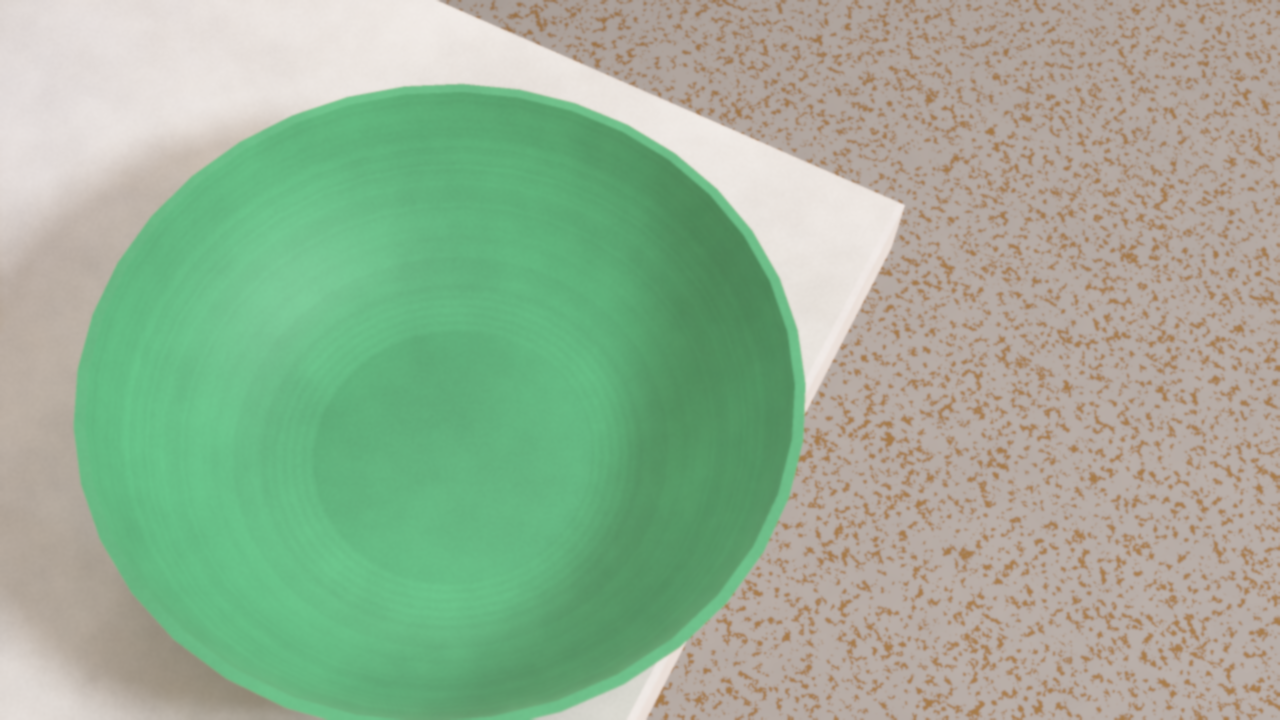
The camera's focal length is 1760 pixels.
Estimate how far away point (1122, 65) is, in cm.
169.1
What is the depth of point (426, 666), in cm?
46.8
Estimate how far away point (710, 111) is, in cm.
164.4
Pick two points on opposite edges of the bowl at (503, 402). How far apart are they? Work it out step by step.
Physical size ≈ 19.3 cm
Edges: (75, 402), (804, 402)
Size in pixels = 804 - 75 = 729 px
